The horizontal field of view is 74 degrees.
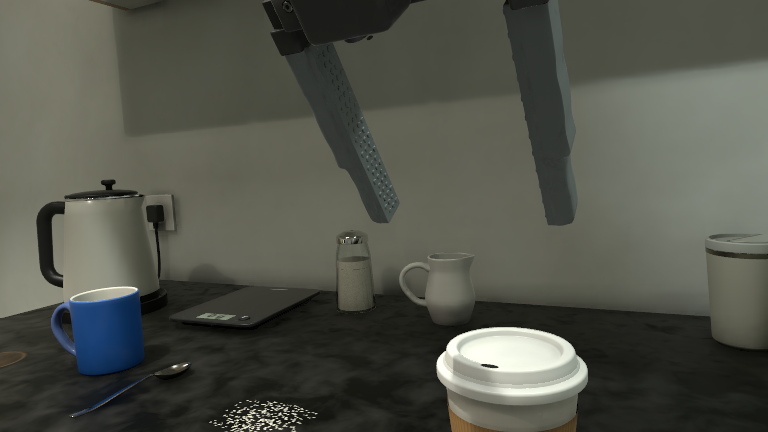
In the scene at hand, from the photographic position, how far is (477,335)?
34.2cm

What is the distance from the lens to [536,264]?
830 millimetres

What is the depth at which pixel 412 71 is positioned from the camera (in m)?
0.886

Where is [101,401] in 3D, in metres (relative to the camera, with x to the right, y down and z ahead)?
(-0.303, 0.199, 0.546)

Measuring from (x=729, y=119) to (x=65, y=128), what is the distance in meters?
1.433

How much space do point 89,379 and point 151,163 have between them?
678 millimetres

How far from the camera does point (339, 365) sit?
0.622 meters

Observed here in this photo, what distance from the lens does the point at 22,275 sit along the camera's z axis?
4.807ft

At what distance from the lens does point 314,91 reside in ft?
0.735

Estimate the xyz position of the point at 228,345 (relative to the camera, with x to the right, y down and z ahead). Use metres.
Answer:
(-0.219, 0.182, 0.717)

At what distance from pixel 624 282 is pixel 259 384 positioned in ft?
1.811

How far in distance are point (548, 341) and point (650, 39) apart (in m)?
0.588

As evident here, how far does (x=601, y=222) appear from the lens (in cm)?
78.1

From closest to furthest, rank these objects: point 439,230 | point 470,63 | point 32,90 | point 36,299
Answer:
point 470,63, point 439,230, point 32,90, point 36,299

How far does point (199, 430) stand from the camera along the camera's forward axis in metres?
0.481

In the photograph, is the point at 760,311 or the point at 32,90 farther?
the point at 32,90

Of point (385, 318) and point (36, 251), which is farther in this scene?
point (36, 251)

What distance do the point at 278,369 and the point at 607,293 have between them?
1.665ft

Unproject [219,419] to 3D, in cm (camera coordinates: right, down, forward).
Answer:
(-16.2, 20.0, 50.1)

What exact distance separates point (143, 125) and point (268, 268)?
466 mm

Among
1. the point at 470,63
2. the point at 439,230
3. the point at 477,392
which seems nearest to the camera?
the point at 477,392

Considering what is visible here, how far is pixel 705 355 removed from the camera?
592mm
